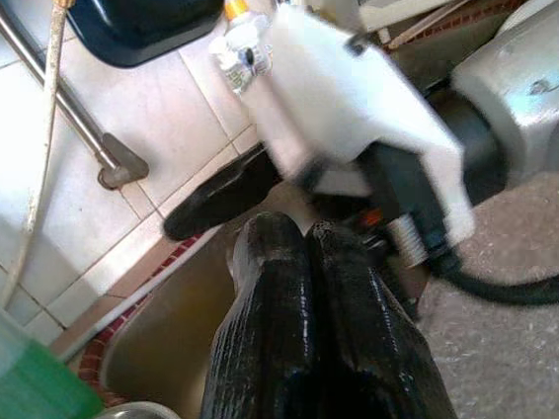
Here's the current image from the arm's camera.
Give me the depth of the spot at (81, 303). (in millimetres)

479

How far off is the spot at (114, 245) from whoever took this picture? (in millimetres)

517

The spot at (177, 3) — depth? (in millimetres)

571

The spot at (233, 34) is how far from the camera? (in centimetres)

65.5

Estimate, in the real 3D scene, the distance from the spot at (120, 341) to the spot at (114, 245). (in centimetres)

14.6

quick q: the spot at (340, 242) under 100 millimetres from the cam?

Yes.

